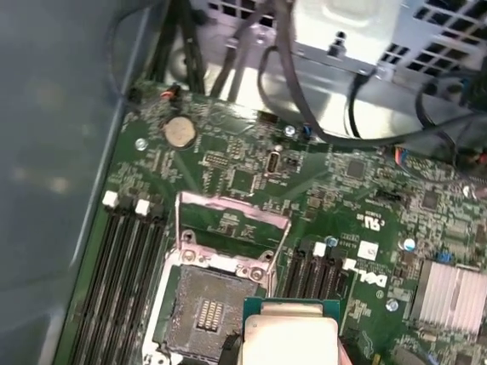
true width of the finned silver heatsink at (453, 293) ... 4.7 cm.
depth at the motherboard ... 23.3 cm.
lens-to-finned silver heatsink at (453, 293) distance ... 22.9 cm.
